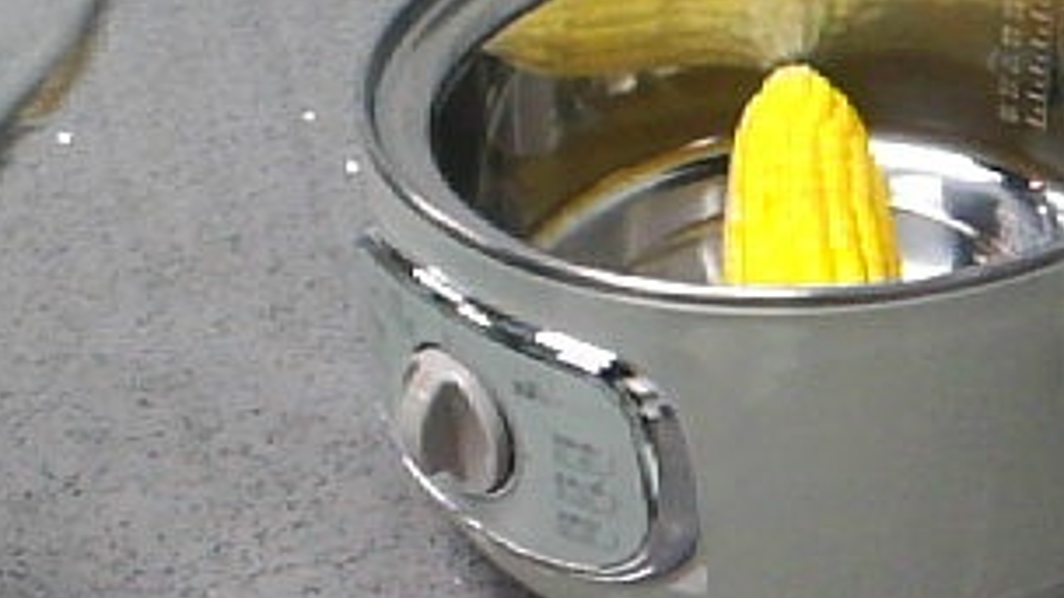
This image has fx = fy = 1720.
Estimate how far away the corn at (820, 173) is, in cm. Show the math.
Actual size ≈ 4.4 cm
Opposite edges: (729, 173), (880, 173)
Size in pixels = 880 − 729 = 151 px
Depth = focal length × actual size / size in pixels = 1720 × 4.4 / 151 = 50.1 cm
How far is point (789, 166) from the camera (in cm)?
49.7
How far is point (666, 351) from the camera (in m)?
0.382
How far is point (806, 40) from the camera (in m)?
0.555
